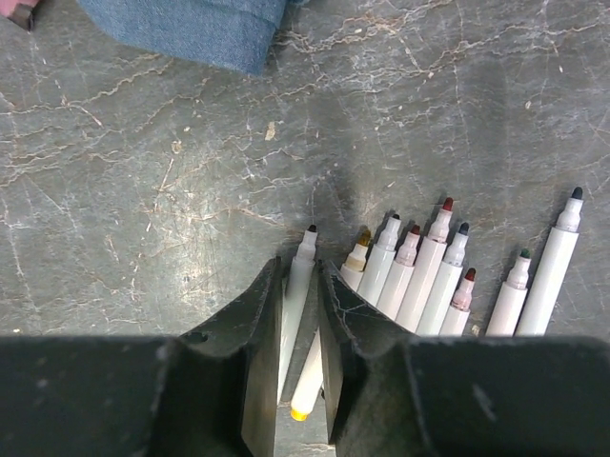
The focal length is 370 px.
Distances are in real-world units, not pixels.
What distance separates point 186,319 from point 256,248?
0.146ft

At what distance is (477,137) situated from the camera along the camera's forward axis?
0.455ft

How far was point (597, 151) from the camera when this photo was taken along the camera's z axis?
0.139 metres

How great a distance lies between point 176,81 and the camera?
5.37 inches

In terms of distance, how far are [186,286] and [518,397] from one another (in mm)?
141

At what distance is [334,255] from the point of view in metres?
0.151

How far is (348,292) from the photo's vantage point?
106 mm

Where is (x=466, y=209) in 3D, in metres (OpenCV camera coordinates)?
(0.063, -0.008, 0.145)

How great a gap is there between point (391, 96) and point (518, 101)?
4.7 centimetres

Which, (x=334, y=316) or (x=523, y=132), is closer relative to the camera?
(x=334, y=316)

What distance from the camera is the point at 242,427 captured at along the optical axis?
6.2 centimetres

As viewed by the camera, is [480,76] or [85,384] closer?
[85,384]

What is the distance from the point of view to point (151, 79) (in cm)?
13.6

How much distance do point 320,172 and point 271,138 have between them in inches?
0.90

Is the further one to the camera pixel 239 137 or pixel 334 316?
pixel 239 137

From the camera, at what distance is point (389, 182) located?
14.3 cm

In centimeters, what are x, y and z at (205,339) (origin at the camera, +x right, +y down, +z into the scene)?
(-1.9, 2.1, 7.2)

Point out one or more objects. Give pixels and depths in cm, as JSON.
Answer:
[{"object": "black-tipped pen", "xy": [297, 286], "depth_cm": 15.0}, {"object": "yellow-ended pen", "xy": [311, 386], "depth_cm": 15.9}]
